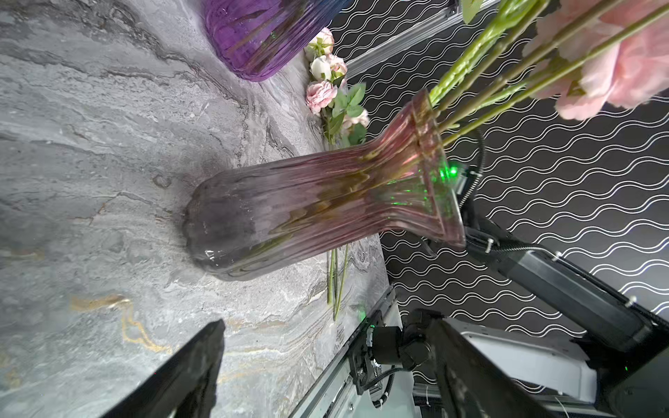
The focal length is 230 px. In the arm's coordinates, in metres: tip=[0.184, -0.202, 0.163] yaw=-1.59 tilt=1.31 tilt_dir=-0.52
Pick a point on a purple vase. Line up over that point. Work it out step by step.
Purple vase: at (270, 214)
Going straight down, the gripper lands at: (134, 338)
Error right in the image ≈ 0.018 m
Error up in the image ≈ 0.074 m
Image right, in the arm's axes = (cos(yaw), sin(yaw)) = (cos(-1.59), sin(-1.59)) = (-0.019, -1.000)
Image up, in the arm's axes = (-sin(yaw), cos(yaw)) = (1.000, -0.019)
Move = error right × image right + error up × image up = 0.018 × (-0.019, -1.000) + 0.074 × (1.000, -0.019) = (0.074, -0.019) m
Goal = tip + move = (0.184, -0.202) + (0.074, -0.019) = (0.258, -0.221) m
Distance to move = √(0.074² + (-0.019)²) = 0.076 m
Lined up to begin with (within 0.02 m)? 0.076 ≥ 0.02, so no
